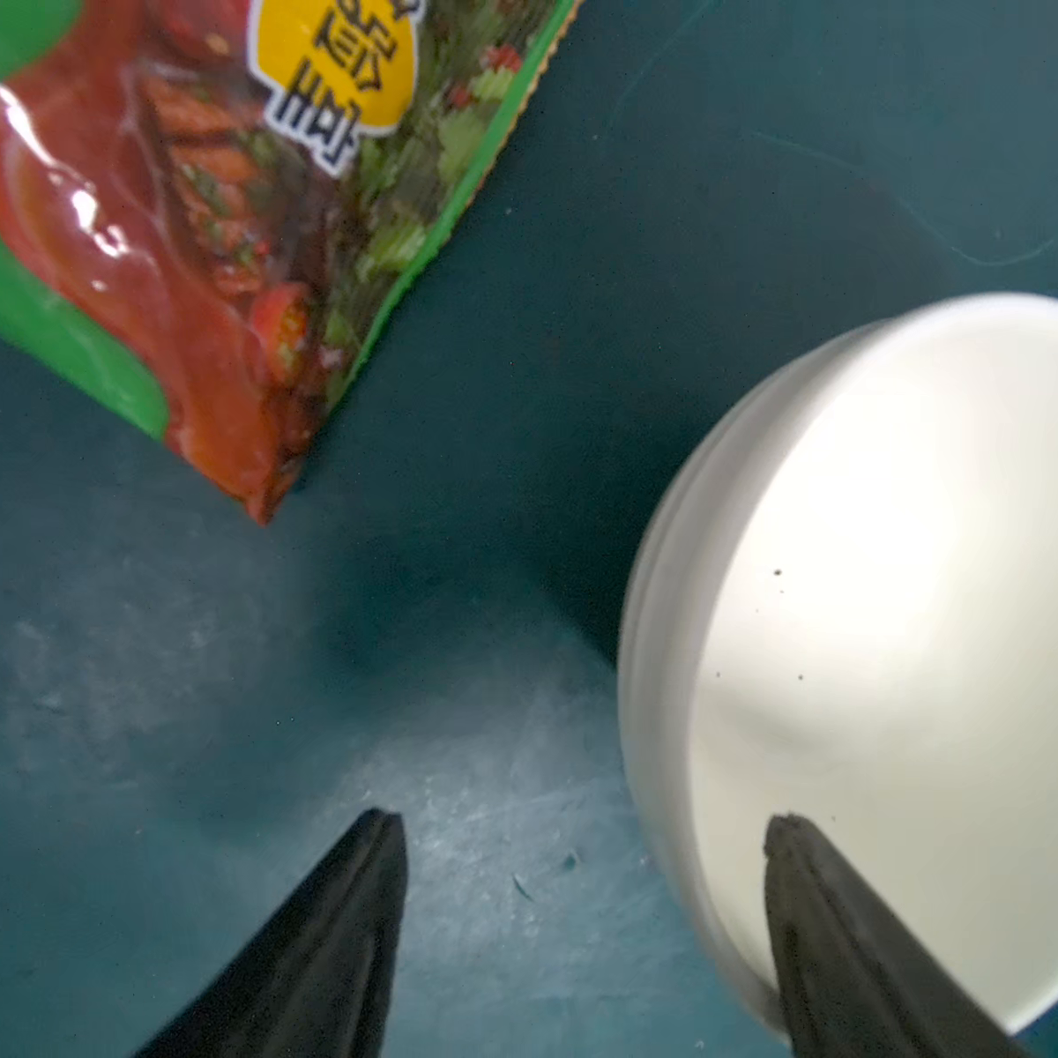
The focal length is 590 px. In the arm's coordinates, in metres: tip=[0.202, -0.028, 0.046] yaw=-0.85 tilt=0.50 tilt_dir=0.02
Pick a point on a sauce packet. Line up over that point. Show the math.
Sauce packet: at (115, 230)
Spot straight below the gripper: (530, 741)
Error right in the picture ≈ -0.060 m
Error up in the picture ≈ 0.086 m
Picture right, in the arm's axes = (cos(yaw), sin(yaw)) = (cos(-0.85), sin(-0.85)) = (0.660, -0.751)
Picture up, in the arm's axes = (-sin(yaw), cos(yaw)) = (0.751, 0.660)
Move = error right × picture right + error up × picture up = -0.060 × (0.660, -0.751) + 0.086 × (0.751, 0.660) = (0.025, 0.102) m
New position = tip + move = (0.202, -0.028) + (0.025, 0.102) = (0.227, 0.074) m
Length of the move = √(0.025² + 0.102²) = 0.105 m
Lined up to begin with (within 0.02 m)? 0.105 ≥ 0.02, so no
